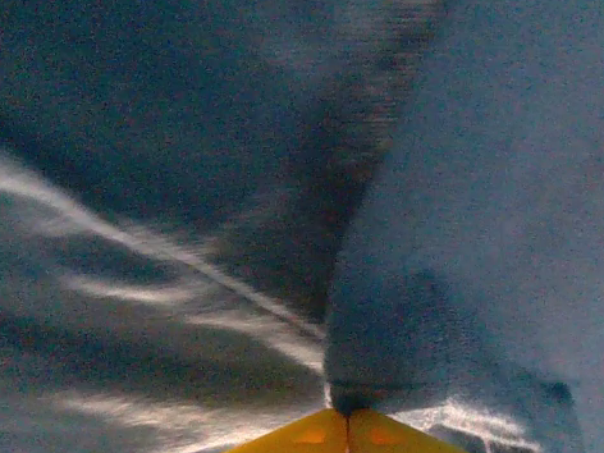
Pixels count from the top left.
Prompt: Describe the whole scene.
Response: Dark blue-grey material that looks like fabric fills most of the view, with a smoother, lighter blue area on the right. Bright, pale streaks run across the lower left. A pair of yellow gripper fingertips meets at the bottom, and the image is grainy and blurry.

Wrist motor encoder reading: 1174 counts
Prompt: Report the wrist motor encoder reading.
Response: 1174 counts

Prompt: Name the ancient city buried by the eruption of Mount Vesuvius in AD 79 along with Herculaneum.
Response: Pompeii

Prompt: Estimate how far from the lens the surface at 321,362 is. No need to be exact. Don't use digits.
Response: Ten centimetres.

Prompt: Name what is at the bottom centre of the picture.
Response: the yellow gripper fingertips

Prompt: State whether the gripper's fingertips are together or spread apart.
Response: together

